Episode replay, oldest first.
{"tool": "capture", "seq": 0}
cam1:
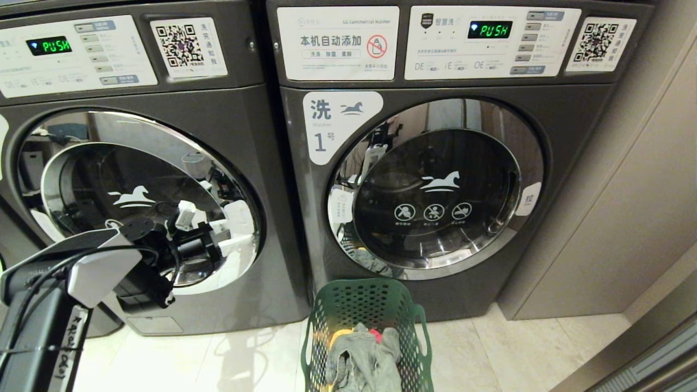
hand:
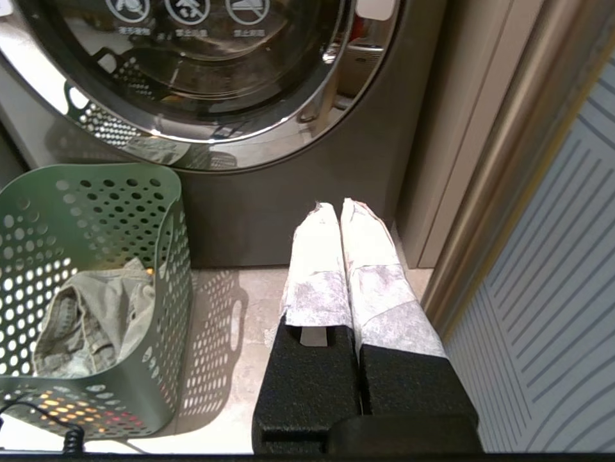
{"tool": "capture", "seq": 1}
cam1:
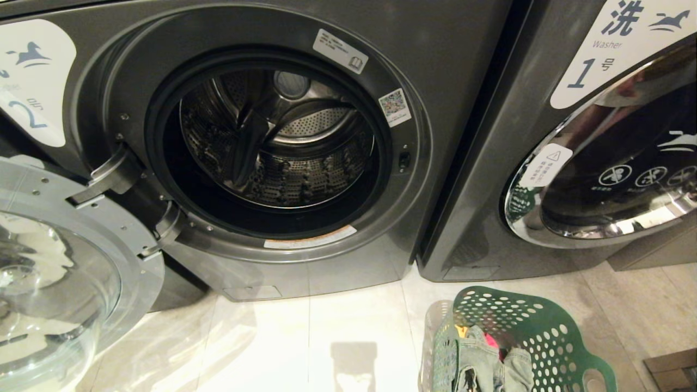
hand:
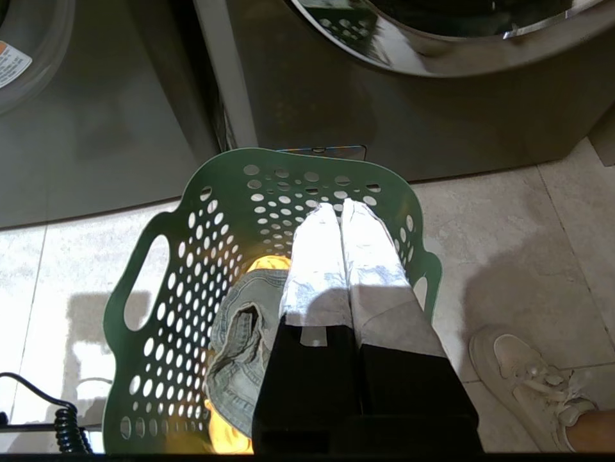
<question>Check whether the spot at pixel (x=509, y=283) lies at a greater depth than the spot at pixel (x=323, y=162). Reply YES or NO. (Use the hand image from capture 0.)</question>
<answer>NO</answer>
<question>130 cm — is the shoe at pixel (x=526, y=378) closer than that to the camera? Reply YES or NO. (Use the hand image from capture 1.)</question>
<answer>YES</answer>
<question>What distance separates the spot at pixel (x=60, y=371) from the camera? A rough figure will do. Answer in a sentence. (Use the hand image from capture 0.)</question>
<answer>From the lens, the spot at pixel (x=60, y=371) is about 66 cm away.</answer>
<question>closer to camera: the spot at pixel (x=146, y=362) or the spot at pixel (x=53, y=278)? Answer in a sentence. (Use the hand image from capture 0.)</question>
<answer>In the comparison between the spot at pixel (x=146, y=362) and the spot at pixel (x=53, y=278), the closer to the camera is the spot at pixel (x=146, y=362).</answer>
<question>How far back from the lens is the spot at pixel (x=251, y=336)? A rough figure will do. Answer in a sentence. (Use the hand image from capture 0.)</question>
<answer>The depth at the spot at pixel (x=251, y=336) is 79 cm.</answer>
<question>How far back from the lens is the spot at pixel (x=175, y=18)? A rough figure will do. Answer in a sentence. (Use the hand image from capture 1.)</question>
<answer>The distance from the camera to the spot at pixel (x=175, y=18) is 50 cm.</answer>
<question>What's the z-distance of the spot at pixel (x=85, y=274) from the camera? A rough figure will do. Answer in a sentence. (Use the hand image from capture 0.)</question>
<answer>As far as I can tell, the spot at pixel (x=85, y=274) is 72 cm from the camera.</answer>
